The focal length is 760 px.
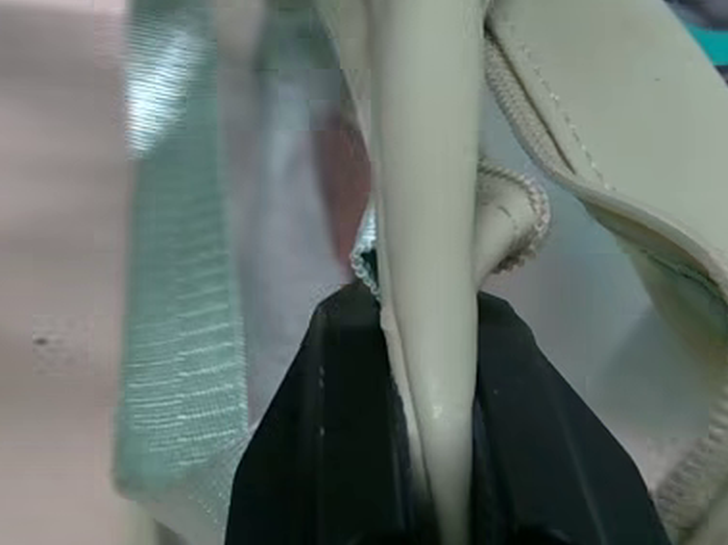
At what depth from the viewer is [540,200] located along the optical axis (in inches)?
3.46

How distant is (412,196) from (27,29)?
0.313m

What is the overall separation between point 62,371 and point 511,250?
17.5cm

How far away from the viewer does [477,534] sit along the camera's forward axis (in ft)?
0.208

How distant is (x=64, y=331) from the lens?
231 mm

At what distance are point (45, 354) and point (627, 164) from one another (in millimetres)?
186

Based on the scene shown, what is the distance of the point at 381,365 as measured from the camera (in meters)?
0.071

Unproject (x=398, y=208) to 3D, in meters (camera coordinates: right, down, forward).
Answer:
(0.003, -0.006, 0.075)

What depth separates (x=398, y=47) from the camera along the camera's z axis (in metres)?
0.086

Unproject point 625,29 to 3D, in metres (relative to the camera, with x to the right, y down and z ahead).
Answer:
(0.037, -0.035, 0.107)

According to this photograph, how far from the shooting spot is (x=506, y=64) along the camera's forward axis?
4.07 inches

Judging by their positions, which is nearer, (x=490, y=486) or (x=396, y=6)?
(x=490, y=486)

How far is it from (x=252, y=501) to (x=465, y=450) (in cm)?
1.9

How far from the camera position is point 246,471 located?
0.212ft

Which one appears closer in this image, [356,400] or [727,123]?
[356,400]

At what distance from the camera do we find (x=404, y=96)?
0.267 ft

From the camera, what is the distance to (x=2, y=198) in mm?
257

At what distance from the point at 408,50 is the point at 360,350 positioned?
35mm

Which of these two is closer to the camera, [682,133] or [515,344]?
[515,344]

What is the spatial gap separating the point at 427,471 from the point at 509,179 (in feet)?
0.118

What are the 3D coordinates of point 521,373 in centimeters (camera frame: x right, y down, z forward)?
(1.4, 0.9, 7.0)
